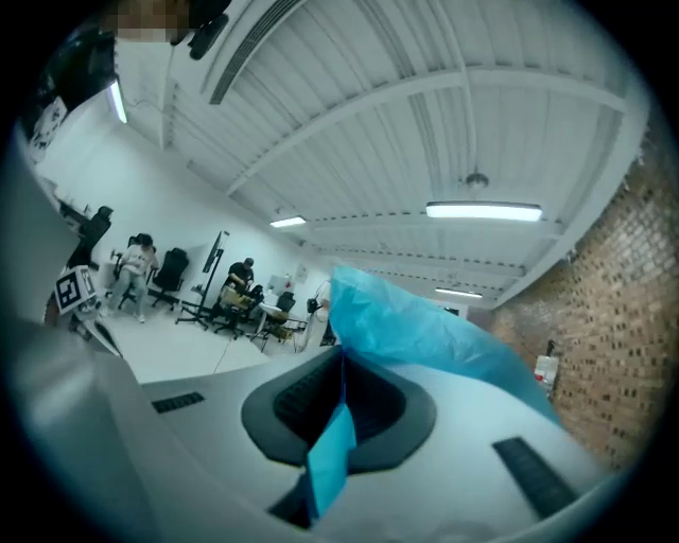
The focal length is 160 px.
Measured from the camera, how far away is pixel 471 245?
7.335ft

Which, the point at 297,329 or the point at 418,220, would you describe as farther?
the point at 297,329

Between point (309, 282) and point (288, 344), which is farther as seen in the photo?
point (309, 282)

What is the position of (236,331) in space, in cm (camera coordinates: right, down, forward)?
(-203.4, 119.7, 266.9)

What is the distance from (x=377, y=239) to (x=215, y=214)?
3675 millimetres

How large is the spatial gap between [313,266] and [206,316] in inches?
133.66

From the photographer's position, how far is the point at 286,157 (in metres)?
1.881

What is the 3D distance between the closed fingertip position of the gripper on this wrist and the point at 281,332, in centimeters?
412.9

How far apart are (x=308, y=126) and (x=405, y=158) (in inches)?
40.54

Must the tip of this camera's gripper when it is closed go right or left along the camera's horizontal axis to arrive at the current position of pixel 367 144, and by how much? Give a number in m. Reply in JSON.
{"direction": "right", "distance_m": 0.284}

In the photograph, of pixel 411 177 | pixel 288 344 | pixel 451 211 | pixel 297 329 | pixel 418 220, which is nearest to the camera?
pixel 451 211

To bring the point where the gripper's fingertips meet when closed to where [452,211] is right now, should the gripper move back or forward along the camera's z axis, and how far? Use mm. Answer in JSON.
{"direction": "forward", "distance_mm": 1181}

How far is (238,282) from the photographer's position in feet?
9.551

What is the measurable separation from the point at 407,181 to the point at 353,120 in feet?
3.007

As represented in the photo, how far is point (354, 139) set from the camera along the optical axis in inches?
55.12

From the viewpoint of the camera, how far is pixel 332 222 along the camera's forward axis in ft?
10.227

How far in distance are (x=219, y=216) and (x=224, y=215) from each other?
12.8cm

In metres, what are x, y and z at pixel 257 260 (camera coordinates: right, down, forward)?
(-2.177, -0.243, 3.881)

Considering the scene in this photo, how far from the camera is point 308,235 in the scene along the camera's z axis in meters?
4.512

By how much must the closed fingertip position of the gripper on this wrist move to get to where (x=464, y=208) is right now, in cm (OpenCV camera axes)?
(112.2, -61.0, 108.5)

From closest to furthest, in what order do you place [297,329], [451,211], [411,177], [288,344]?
[451,211]
[411,177]
[288,344]
[297,329]

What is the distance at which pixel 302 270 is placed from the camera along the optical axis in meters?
4.974

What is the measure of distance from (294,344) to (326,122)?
3878 mm

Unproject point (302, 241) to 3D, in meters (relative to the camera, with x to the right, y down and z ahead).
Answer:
(-1.202, -0.897, 4.919)

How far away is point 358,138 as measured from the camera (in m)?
1.378

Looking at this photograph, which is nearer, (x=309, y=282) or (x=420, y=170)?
(x=420, y=170)

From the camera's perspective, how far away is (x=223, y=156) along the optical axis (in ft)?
6.443
